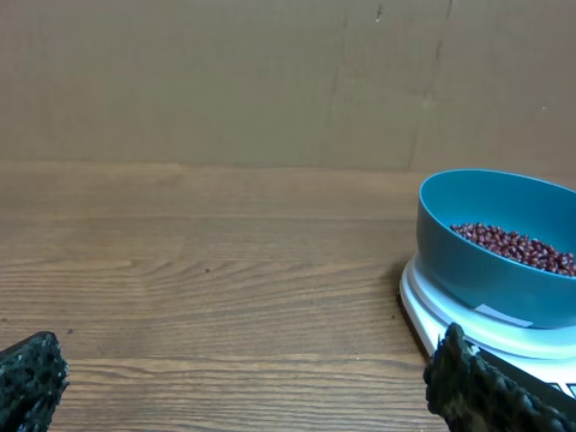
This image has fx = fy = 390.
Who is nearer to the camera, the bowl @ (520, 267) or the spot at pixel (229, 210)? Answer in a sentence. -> The bowl @ (520, 267) is nearer.
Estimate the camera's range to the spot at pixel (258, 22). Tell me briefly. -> Looks like 52.0 cm.
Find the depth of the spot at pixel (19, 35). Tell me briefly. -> Roughly 48.1 cm.
